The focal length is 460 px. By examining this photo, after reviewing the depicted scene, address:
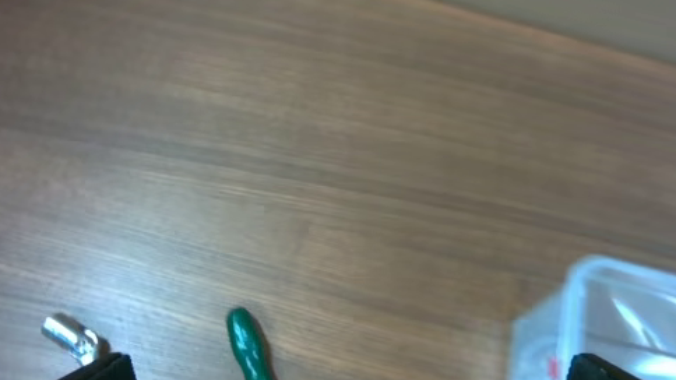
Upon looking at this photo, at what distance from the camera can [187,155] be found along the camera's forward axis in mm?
364

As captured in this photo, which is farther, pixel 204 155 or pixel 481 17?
pixel 481 17

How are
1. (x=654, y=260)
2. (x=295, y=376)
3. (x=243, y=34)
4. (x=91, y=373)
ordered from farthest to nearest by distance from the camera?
(x=243, y=34) → (x=654, y=260) → (x=295, y=376) → (x=91, y=373)

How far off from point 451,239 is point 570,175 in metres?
0.13

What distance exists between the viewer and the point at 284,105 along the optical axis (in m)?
0.40

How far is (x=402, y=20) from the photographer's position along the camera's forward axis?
1.522 ft

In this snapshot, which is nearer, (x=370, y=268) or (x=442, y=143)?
(x=370, y=268)

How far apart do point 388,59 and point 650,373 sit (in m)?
0.34

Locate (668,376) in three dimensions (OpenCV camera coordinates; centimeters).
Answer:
(23.6, 13.3, 30.5)

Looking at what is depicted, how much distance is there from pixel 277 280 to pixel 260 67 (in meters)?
0.20

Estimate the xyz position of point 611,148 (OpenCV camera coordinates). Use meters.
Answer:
(0.251, -0.038, 0.408)

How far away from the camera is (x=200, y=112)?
15.20 inches

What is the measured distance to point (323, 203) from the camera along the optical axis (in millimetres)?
354

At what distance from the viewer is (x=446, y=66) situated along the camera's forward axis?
17.29 inches

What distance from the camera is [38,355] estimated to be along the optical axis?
0.930ft

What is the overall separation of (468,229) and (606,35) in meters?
0.29

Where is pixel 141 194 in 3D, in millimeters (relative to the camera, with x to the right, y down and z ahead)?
(-146, 4, 344)

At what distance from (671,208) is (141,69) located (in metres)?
0.48

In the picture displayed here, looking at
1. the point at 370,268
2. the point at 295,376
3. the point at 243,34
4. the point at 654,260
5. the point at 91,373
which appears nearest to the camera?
the point at 91,373

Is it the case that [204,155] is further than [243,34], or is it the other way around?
[243,34]

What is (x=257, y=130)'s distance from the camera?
38.2 cm

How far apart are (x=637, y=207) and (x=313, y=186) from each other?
278 millimetres

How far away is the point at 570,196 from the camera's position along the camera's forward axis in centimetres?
37.8
